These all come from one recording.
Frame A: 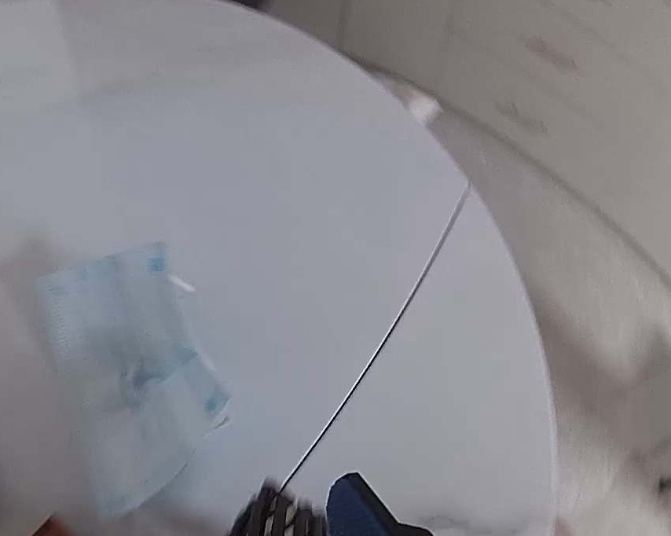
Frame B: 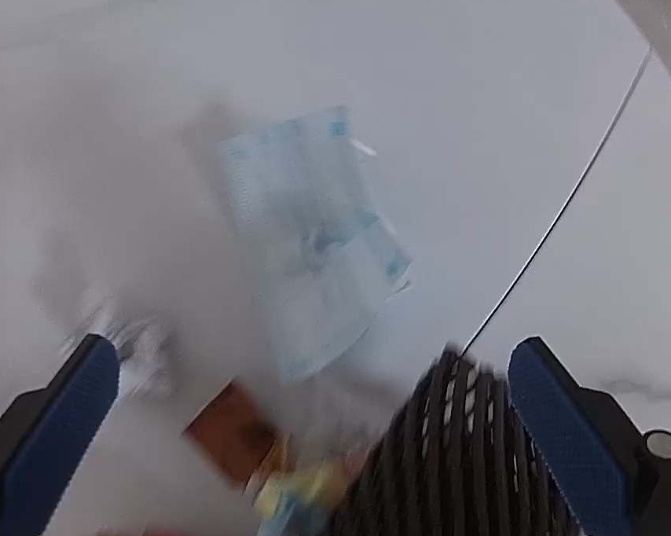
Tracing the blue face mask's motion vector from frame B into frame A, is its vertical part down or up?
down

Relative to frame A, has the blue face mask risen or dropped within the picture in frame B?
risen

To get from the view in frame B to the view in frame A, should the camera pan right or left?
right

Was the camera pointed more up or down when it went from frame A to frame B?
down

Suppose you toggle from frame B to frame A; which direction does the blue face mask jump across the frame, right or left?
left

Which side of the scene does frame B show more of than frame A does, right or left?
left

